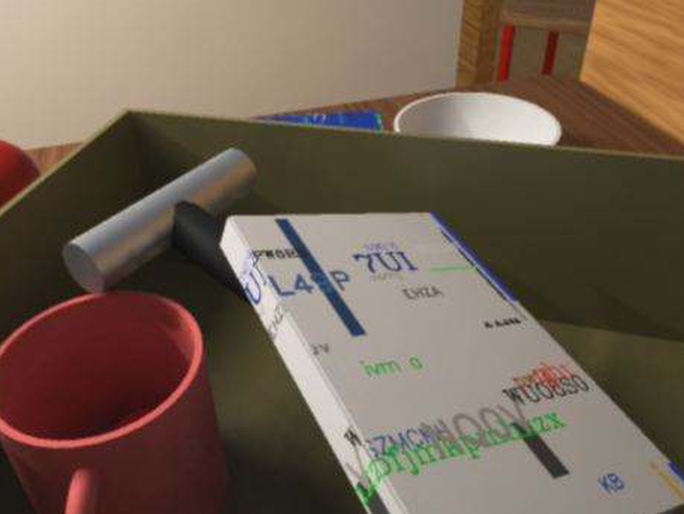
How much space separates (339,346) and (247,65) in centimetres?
78.1

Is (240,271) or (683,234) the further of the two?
(683,234)

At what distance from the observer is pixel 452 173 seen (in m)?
0.371

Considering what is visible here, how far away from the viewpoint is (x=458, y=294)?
1.002 feet

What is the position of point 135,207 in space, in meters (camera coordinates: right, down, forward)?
(-0.099, -0.024, 0.305)

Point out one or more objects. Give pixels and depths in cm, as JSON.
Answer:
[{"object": "book", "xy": [448, 405], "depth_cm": 24.3}, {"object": "mug", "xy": [132, 466], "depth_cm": 24.6}]

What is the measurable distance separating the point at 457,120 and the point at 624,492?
0.416m

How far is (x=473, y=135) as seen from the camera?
1.960ft

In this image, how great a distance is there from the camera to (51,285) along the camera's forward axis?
351mm

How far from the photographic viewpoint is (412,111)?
1.890 feet

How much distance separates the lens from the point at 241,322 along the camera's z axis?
416 millimetres

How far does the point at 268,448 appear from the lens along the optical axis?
13.28 inches

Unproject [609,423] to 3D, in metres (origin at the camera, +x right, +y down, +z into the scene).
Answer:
(0.106, 0.066, 0.266)

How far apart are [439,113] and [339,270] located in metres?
0.345

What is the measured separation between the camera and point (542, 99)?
69.4cm

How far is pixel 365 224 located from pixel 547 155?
0.105 metres
